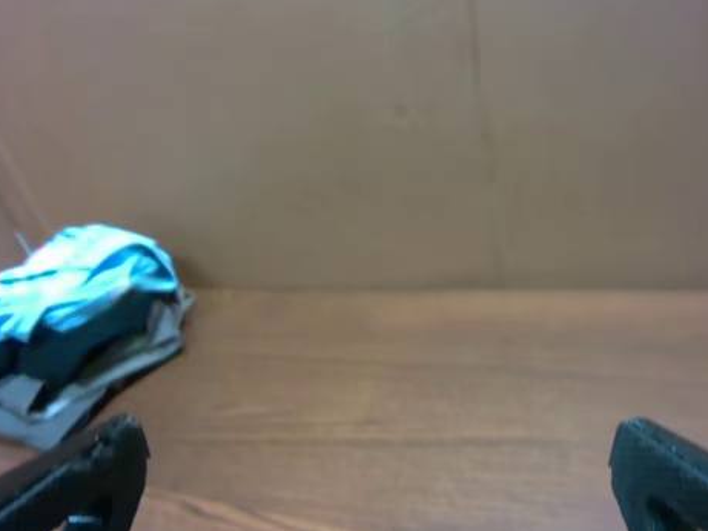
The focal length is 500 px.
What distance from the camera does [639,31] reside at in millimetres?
490

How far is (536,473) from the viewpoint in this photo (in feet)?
1.36

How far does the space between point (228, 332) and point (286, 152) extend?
0.27 meters

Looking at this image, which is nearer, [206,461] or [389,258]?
[206,461]

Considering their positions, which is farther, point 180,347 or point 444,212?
point 180,347

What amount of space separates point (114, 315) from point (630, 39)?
0.67 m

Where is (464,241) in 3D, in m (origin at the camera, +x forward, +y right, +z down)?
(0.674, 0.152, -0.033)

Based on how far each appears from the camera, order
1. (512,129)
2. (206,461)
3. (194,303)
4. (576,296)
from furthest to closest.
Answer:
(194,303) > (576,296) > (512,129) > (206,461)

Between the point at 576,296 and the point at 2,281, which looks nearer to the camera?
the point at 576,296

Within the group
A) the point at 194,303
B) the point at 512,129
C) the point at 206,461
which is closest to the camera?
the point at 206,461

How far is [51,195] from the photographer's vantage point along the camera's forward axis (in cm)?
89.7

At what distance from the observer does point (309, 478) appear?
46.6 cm

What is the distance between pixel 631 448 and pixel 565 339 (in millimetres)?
508

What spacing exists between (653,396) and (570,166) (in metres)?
0.27

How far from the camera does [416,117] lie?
610 millimetres

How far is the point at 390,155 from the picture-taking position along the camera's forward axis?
64.7cm

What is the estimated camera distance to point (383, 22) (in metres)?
0.57

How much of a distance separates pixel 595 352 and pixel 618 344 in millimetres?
28

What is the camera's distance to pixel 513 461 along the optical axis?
429 mm

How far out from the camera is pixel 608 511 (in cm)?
36.9

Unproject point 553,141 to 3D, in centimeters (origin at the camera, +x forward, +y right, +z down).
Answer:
(57.2, 23.5, -14.6)

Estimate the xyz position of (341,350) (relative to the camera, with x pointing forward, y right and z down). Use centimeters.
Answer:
(63.3, -1.4, 10.8)

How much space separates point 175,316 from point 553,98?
0.59 metres
